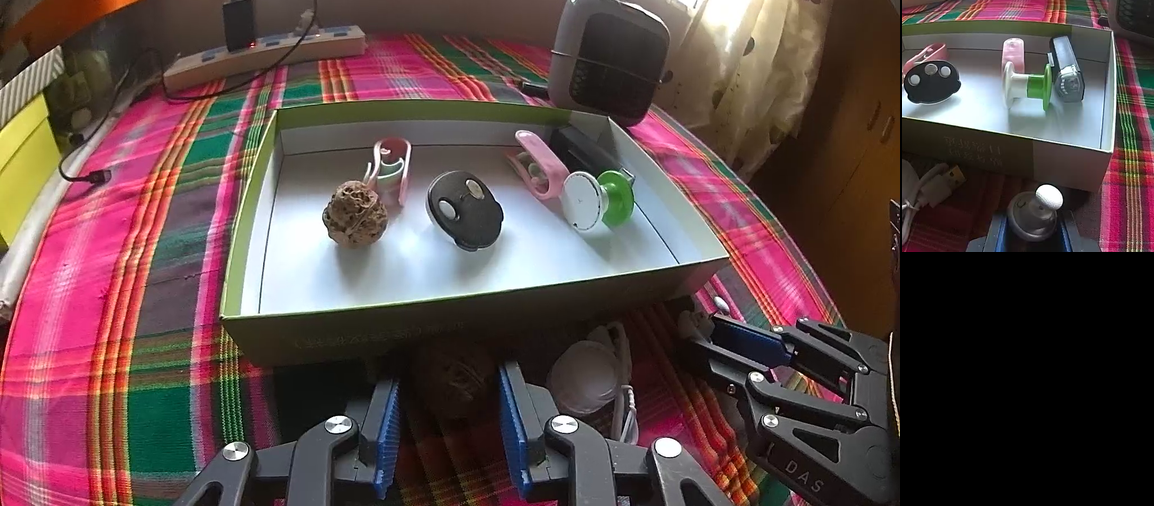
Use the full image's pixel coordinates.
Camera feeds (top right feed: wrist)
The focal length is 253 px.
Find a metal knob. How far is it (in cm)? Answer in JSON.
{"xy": [1031, 221], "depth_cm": 11.2}
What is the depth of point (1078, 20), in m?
0.297
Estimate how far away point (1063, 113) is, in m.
0.178
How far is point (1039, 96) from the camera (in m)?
0.165
